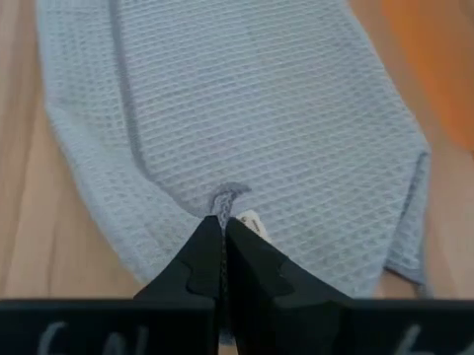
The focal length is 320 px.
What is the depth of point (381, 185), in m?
0.215
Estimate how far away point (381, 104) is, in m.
0.243
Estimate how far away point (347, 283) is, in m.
0.189
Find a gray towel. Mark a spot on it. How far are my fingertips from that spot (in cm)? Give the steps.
Where the fingertips would meet: at (227, 233), depth ~ 10.9 cm
Gray towel: at (217, 95), depth ~ 24.2 cm
Ahead = object depth - fingertip depth = 24.2 - 10.9 = 13.3 cm
Right of the fingertips ~ 0.6 cm
Down from the fingertips ~ -8.2 cm
Distance = sqrt(ahead**2 + right**2 + down**2) = sqrt(13.3**2 + 0.6**2 + (-8.2)**2) = 15.6 cm
